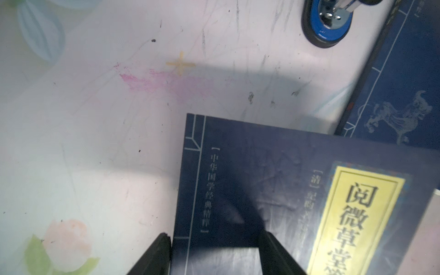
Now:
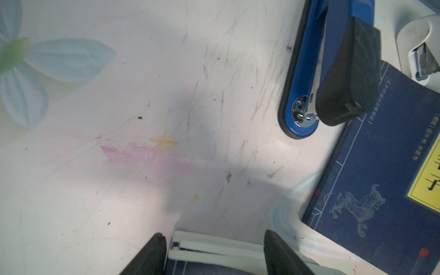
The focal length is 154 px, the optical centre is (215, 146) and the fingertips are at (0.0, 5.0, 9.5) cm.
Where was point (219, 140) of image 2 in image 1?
[238, 57]
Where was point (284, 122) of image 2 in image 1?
[310, 27]
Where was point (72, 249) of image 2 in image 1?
[111, 175]
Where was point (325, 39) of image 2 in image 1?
out of view
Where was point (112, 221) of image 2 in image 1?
[142, 149]
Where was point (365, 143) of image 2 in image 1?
[410, 42]
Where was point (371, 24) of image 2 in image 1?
out of view
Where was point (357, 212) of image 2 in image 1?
[397, 124]
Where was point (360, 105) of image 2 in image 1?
out of view
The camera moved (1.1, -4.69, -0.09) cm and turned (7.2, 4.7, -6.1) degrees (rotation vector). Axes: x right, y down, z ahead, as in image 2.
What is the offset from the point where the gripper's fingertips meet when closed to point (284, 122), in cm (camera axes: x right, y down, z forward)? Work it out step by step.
Same point in image 1: (310, 27)
Lens distortion: small, but non-square pixels can throw off triangulation
Depth ~ 14.6 cm
Right of the camera = (x - centre x) * depth / focal length = (284 - 215) * 14.6 / 154 = 6.5 cm
Down from the camera = (y - centre y) * depth / focal length = (122 - 146) * 14.6 / 154 = -2.3 cm
From the fingertips = (right, down, depth) - fingertips = (6.5, -2.3, 14.6) - (0.0, 5.0, 9.5) = (6.5, -7.3, 5.1) cm
Is that point where the fingertips would close? no
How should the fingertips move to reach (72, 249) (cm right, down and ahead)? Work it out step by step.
Same point in image 1: (111, 175)
Lens distortion: small
With the camera's turn undone = (111, 175) rotated by (-7.2, -4.7, 6.1) degrees = (84, 185)
Parallax in y = 185 - 249 = -64 px
Pixels from centre = 185 - 146 = 39 px
Depth = (focal length * move down - pixels from centre * move ahead) / parallax = (154 * (-4.69) - 39 * (-0.09)) / (-64) = (-722.26 - (-3.51)) / (-64) = -718.75 / (-64) = 11.2 cm
Right of the camera ~ -10.5 cm
Down from the camera ~ 7.0 cm
From the fingertips = (right, down, depth) - fingertips = (-10.5, 7.0, 11.2) - (0.0, 5.0, 9.5) = (-10.5, 2.0, 1.7) cm
Is that point where the fingertips would close? no
